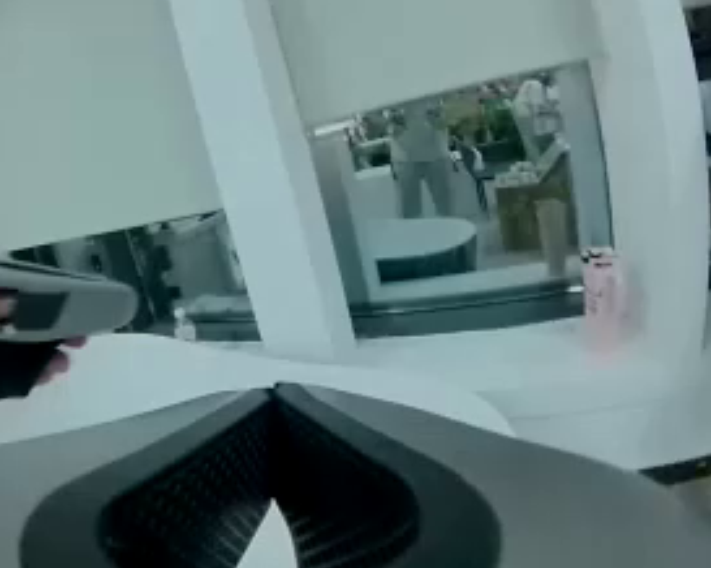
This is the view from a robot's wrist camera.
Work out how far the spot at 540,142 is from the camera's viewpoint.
1111 millimeters.
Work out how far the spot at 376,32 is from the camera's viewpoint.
827 millimeters.
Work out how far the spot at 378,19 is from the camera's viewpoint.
812 millimeters.
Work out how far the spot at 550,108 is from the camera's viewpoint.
1052 millimeters.
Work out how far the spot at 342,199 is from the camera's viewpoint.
1259 millimeters.
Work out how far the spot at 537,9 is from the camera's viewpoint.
730 millimeters.
